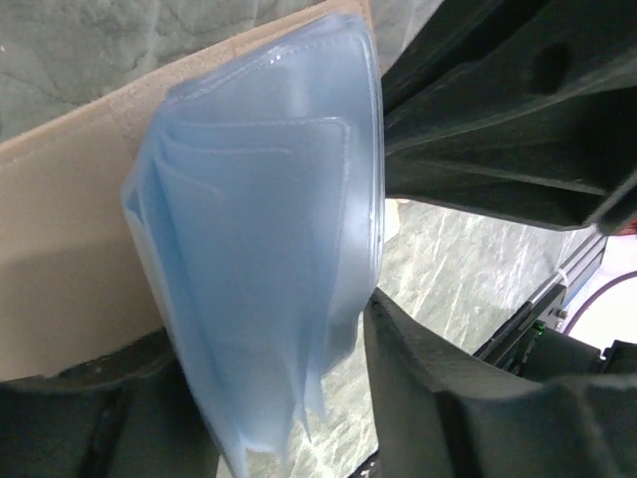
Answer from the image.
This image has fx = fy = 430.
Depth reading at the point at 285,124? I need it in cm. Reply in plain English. From the viewpoint of this photo, the point at 285,124 is 9.7 cm away.
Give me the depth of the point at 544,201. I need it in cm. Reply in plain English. Seen from the camera, the point at 544,201 lies at a depth of 12.3 cm.
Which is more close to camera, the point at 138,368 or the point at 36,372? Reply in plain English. Of the point at 138,368 and the point at 36,372, the camera is closer to the point at 138,368.
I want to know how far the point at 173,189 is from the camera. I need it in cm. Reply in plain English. The range from the camera to the point at 173,189 is 9.1 cm.
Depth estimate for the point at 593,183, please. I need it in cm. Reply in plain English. From the lens, the point at 593,183 is about 10.2 cm away.
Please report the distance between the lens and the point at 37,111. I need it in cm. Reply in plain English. Seen from the camera, the point at 37,111 lies at a depth of 9.6 cm.
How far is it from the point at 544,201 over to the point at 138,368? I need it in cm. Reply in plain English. The distance of the point at 544,201 from the point at 138,368 is about 11.3 cm.
